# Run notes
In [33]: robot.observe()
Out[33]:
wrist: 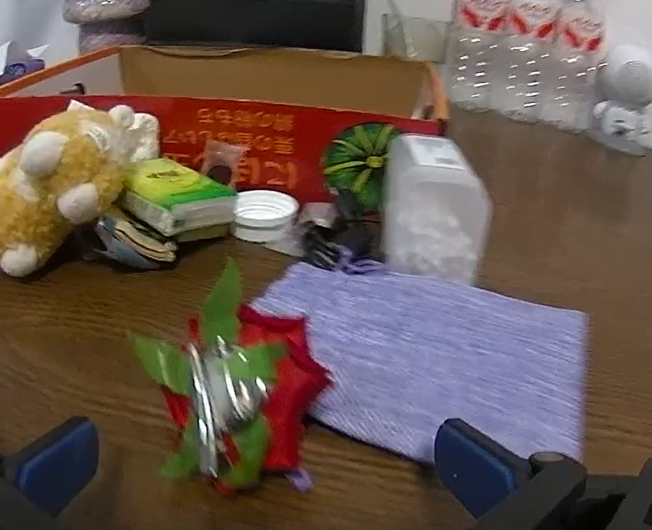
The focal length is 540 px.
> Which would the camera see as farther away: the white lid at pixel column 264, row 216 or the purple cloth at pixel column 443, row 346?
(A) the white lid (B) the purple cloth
(A) the white lid
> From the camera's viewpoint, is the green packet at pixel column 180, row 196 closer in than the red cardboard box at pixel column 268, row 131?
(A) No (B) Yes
(B) Yes
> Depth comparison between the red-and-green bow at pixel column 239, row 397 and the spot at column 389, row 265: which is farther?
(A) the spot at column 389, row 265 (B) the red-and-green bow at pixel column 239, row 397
(A) the spot at column 389, row 265
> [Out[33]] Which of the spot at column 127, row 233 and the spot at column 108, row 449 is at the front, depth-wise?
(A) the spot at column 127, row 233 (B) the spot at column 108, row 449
(B) the spot at column 108, row 449
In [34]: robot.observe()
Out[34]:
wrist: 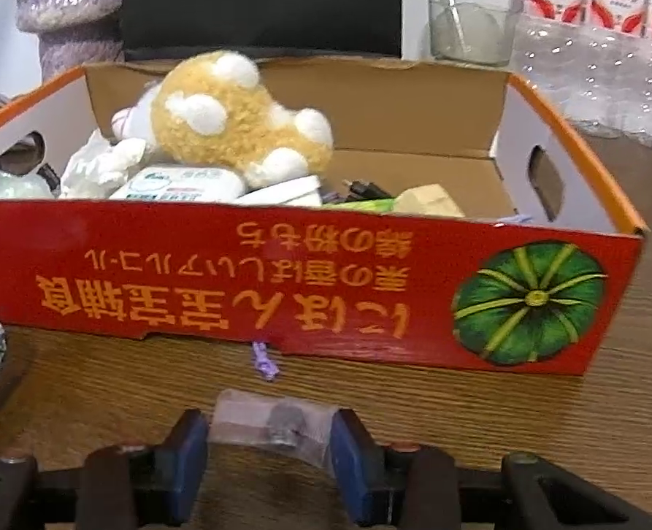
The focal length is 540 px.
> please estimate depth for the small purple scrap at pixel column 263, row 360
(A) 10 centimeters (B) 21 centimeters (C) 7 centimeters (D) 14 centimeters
(B) 21 centimeters
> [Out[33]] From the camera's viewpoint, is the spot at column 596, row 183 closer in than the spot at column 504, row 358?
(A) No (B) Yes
(A) No
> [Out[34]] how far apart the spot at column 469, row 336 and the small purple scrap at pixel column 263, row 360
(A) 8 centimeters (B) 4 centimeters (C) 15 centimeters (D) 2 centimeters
(A) 8 centimeters
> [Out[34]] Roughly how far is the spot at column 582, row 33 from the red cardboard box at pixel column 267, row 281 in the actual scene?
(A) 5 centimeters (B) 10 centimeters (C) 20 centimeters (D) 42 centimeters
(D) 42 centimeters
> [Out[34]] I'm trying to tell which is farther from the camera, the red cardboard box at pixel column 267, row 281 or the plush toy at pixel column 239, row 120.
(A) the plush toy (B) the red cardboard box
(A) the plush toy
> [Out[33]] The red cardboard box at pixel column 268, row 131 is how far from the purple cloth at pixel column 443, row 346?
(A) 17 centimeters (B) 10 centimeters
(A) 17 centimeters
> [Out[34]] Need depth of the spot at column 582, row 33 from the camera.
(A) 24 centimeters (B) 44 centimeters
(B) 44 centimeters
